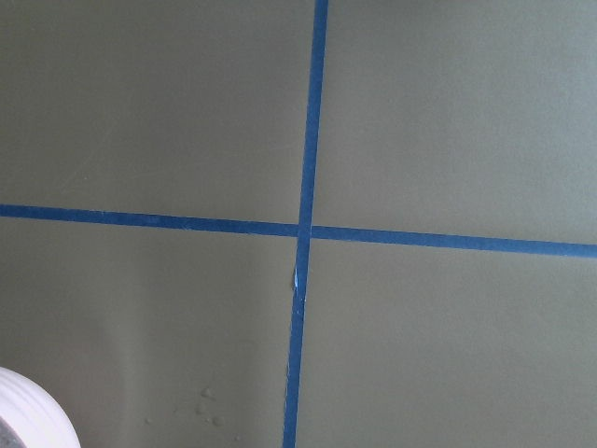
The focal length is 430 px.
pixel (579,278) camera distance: 33cm
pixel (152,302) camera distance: 34cm
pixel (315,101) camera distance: 34cm
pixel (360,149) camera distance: 34cm
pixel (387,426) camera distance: 34cm
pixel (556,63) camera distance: 33cm
